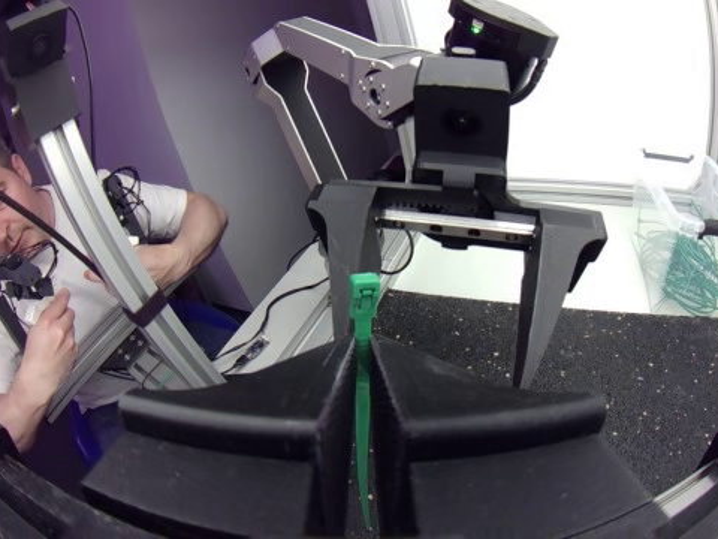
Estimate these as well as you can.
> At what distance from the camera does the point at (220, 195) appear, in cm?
143.9
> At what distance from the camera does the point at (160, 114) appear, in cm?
109.0
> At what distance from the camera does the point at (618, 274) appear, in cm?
43.7
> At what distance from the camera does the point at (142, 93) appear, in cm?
104.5
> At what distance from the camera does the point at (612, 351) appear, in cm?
33.3
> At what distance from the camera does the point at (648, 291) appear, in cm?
38.6
